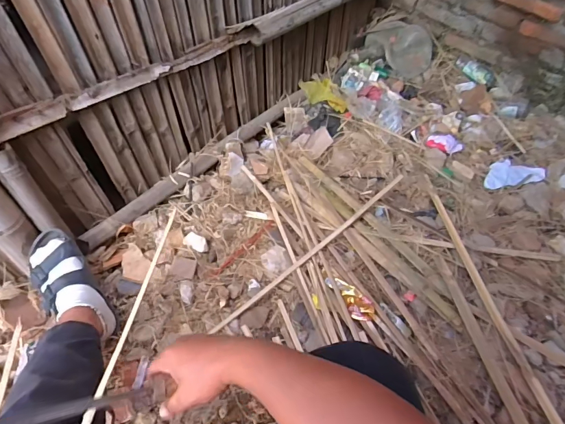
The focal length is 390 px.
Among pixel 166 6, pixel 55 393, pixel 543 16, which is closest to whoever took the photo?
pixel 55 393

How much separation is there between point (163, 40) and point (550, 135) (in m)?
1.25

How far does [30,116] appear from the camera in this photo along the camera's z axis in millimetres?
731

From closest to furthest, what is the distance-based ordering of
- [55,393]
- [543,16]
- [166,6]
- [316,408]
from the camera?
1. [316,408]
2. [55,393]
3. [166,6]
4. [543,16]

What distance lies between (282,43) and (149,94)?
489 mm

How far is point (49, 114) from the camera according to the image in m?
0.75

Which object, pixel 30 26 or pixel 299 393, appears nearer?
pixel 299 393

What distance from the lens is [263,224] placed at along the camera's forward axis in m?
1.04

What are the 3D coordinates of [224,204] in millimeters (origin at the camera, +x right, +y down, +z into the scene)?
(-158, -21, 1057)

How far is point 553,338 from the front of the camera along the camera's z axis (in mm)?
869

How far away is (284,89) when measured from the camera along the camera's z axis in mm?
1318

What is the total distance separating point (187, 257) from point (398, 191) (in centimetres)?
62.7

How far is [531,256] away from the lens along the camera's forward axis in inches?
38.53

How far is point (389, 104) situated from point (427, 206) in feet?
1.43

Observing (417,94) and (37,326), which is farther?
(417,94)

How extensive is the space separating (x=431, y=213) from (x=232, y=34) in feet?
2.32

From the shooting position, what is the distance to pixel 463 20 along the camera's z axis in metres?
1.42

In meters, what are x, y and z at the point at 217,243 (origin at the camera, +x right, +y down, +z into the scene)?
(-0.163, 0.081, 0.975)

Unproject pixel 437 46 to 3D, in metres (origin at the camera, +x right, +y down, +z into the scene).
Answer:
(0.603, -0.640, 1.494)

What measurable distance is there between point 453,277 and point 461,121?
63.2 centimetres

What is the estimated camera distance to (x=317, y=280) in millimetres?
931

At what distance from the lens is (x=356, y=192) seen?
1.09 m

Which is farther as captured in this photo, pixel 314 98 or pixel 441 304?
pixel 314 98
